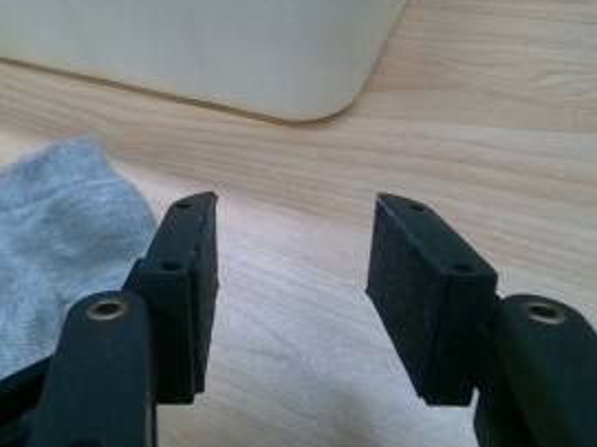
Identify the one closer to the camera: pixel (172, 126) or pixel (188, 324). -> Pixel (188, 324).
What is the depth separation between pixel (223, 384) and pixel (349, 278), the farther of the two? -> 2.0 centimetres.
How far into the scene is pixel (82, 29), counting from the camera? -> 18.6 centimetres.
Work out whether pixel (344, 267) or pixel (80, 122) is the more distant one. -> Pixel (80, 122).
